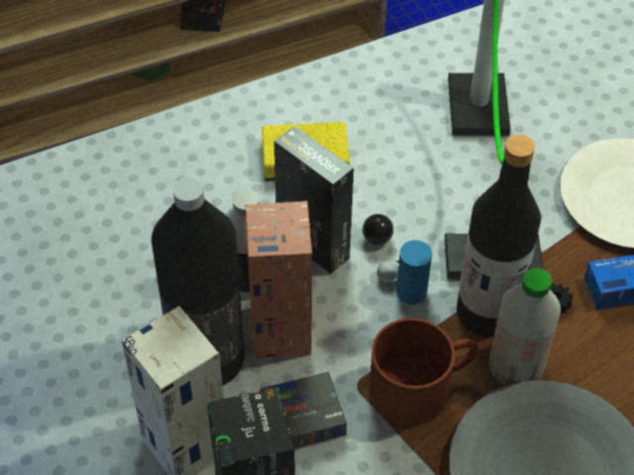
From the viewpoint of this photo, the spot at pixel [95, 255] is one hundred sixty-one centimetres away.
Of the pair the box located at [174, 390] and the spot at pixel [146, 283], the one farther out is the spot at pixel [146, 283].
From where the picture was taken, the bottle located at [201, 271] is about one hundred thirty-one centimetres away.
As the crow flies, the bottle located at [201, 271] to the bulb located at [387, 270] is thirty-three centimetres.
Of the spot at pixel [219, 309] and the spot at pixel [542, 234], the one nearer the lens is the spot at pixel [219, 309].
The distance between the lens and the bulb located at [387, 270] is one hundred fifty-seven centimetres.
